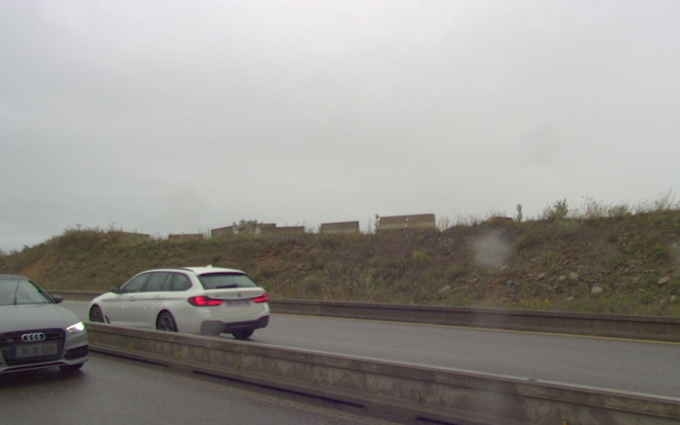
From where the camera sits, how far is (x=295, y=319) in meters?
9.66

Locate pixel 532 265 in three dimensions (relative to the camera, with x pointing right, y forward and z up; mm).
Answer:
(7379, 21732, -1965)

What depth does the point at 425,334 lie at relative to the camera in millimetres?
12408

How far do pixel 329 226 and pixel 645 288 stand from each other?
68.6 ft

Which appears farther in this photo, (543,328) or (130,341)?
(543,328)

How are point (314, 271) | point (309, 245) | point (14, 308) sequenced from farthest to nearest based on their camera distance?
point (309, 245) > point (314, 271) > point (14, 308)

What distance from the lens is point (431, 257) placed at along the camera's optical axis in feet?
86.1

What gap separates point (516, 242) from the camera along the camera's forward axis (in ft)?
78.2

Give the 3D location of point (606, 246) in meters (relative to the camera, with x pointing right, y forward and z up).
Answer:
(9.79, 20.70, -1.19)

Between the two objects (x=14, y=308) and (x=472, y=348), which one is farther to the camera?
(x=472, y=348)

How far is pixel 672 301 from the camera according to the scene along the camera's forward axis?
54.4ft

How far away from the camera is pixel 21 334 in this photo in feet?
26.9

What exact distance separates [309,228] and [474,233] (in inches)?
392

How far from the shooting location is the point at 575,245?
21.7m

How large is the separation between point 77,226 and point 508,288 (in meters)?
37.6

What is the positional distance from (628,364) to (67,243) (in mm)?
47176

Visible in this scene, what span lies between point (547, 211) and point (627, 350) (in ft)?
50.3

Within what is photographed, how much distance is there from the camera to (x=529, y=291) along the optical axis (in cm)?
2041

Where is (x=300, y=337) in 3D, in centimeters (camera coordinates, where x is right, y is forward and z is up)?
(-67, 976, -206)

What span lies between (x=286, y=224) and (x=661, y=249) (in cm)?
2140

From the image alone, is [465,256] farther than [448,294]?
Yes

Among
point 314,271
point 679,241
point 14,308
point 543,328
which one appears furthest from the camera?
point 314,271

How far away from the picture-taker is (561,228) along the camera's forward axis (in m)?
22.5
